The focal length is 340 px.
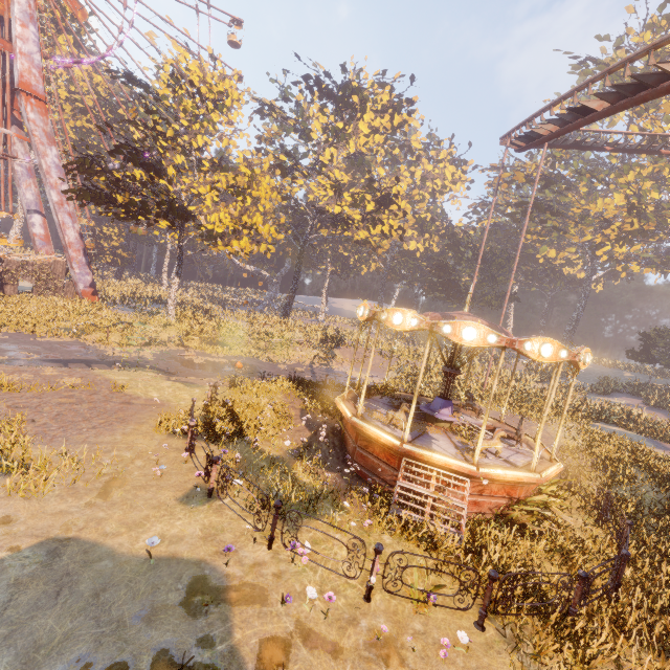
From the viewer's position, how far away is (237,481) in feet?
25.8

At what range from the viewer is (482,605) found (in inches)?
247

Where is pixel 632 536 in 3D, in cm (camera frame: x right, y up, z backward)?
(879, -595, -989)

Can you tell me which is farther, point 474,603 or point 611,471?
point 611,471

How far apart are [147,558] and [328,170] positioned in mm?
33437

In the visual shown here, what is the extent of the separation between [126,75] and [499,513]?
101 ft

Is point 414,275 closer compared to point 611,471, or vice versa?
point 611,471

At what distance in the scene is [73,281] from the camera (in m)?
29.2

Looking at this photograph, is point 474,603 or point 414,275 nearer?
point 474,603

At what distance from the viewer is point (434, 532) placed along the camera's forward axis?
7902 mm

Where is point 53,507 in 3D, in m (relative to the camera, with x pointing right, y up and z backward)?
(-5.39, -3.30, -6.42)

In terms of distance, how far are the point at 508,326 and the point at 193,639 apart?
73.5m

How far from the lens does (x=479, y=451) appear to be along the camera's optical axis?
390 inches

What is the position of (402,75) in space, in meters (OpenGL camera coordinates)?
(7.92, 30.41, -39.31)

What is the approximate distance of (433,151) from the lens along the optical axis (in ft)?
170

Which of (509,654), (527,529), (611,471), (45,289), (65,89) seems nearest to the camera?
(509,654)

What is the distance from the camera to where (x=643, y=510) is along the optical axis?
11172mm

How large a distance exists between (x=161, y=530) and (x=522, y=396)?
865 inches

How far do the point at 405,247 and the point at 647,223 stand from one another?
3184 cm

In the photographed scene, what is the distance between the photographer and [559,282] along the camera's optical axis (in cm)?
5456

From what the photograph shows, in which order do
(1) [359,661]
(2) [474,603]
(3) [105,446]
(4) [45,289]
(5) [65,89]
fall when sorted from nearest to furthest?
(1) [359,661]
(2) [474,603]
(3) [105,446]
(4) [45,289]
(5) [65,89]

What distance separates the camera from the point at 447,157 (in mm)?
55719

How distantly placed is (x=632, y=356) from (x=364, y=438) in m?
40.9
